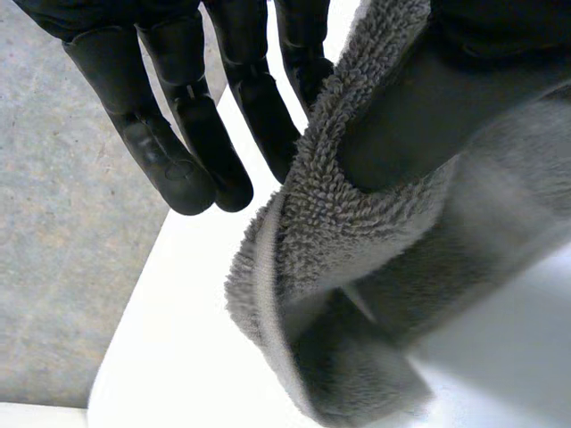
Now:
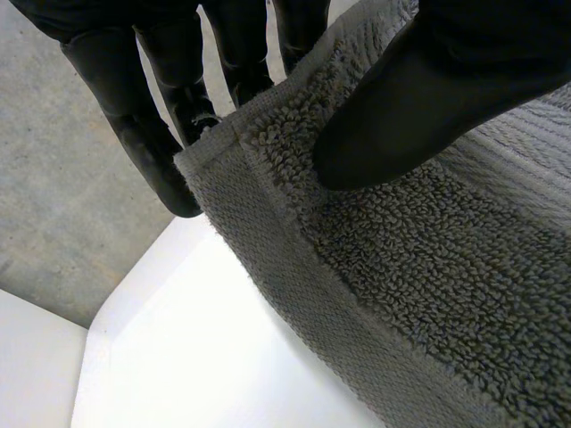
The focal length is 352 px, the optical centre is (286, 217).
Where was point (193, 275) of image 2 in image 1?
[161, 336]
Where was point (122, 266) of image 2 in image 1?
[101, 343]
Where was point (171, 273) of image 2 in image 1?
[145, 338]
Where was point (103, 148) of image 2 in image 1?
[55, 250]
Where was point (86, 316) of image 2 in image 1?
[81, 397]
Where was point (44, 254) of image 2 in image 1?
[27, 358]
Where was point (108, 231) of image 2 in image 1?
[79, 318]
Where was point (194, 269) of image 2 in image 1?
[161, 330]
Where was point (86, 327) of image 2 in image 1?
[84, 407]
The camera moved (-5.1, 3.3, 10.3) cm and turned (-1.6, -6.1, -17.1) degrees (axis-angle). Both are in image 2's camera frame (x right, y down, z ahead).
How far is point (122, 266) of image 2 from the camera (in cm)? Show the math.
In image 1: (101, 343)
Lens distortion: small
With the camera's turn undone = (101, 343) rotated by (1.6, 6.1, 17.1) degrees = (122, 275)
Shift in y = 275 - 266 = 9 px, too small to triangulate
Estimated depth ≈ 54.3 cm
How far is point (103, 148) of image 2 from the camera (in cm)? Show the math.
In image 1: (55, 250)
Lens distortion: small
With the camera's turn undone = (55, 250) rotated by (1.6, 6.1, 17.1) degrees = (107, 179)
Shift in y = 179 - 148 = 31 px
Pixels from centre = 179 - 217 = -38 px
Depth = (focal length * move down - pixels from centre * move ahead) / shift = (352 * 3.3 - (-38) * 10.3) / 31 = (1161.6 - (-391.4)) / 31 = 1553 / 31 = 50.1 cm
